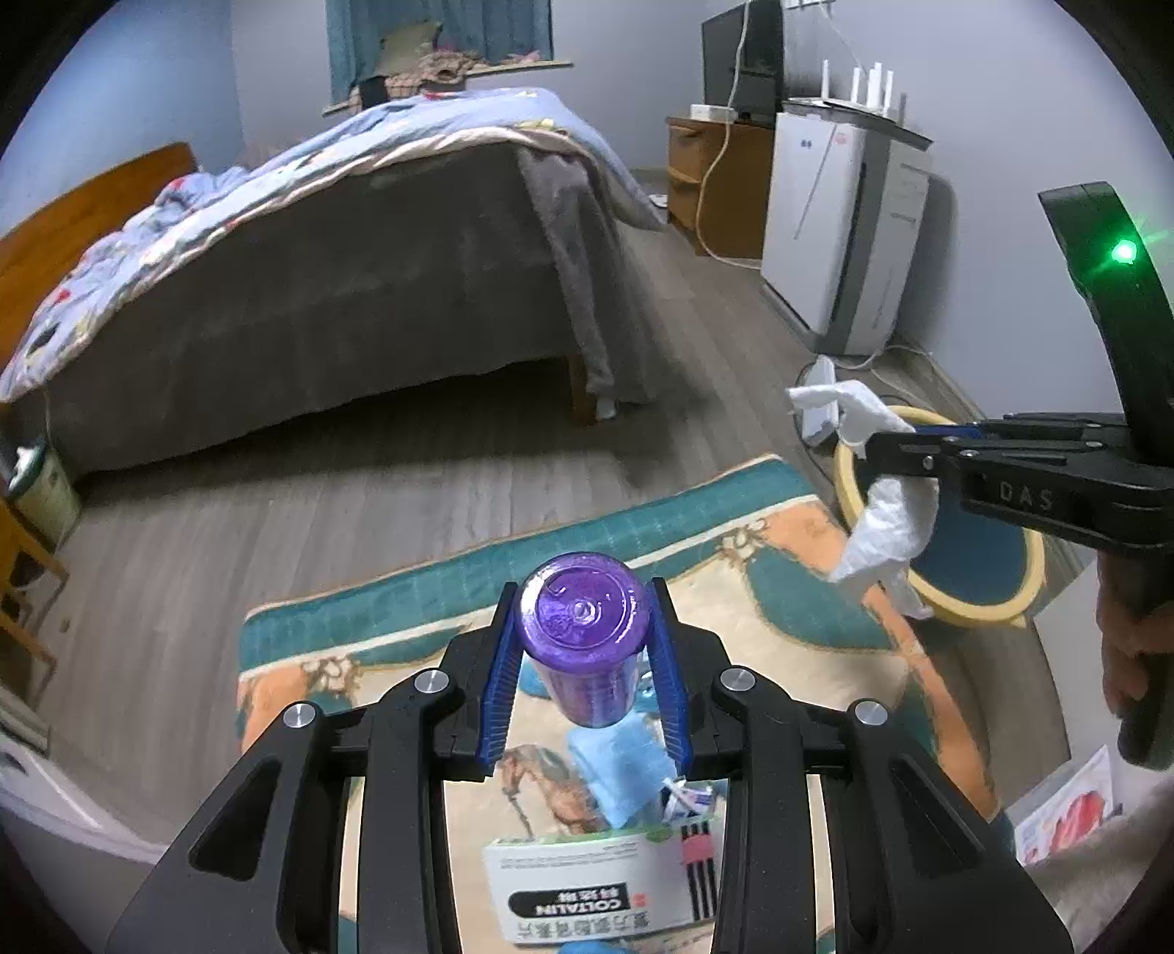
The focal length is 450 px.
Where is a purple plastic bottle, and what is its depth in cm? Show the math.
Pixel: (580, 607)
Edges: (522, 639), (644, 639)
Size in the image = 644 - 522 = 122 px
Physical size ≈ 2.8 cm
Distance from the camera = focal length * physical size / size in the image = 450 * 2.8 / 122 = 10.3 cm
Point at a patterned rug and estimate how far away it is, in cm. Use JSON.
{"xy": [743, 548], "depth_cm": 33.0}
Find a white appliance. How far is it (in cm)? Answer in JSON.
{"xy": [850, 180], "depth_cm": 64.8}
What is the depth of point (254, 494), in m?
0.714
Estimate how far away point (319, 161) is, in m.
0.492
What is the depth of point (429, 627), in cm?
29.8
